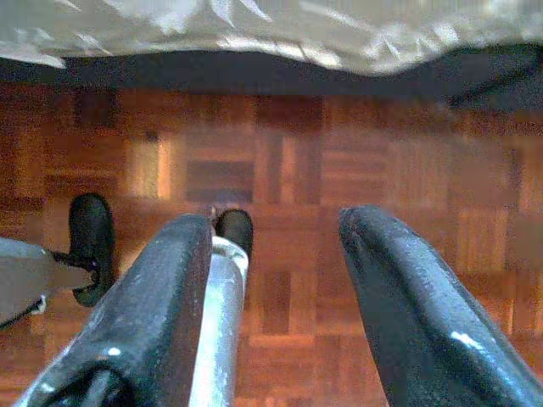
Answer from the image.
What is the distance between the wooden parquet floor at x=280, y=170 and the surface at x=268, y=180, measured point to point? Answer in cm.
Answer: 3 cm
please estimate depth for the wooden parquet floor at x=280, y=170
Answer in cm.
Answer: 66 cm
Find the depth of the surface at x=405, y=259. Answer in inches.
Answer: 3 in
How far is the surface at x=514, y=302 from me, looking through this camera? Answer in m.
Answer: 0.70 m
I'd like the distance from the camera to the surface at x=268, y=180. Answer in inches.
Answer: 26 in
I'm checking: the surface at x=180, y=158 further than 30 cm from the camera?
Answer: Yes
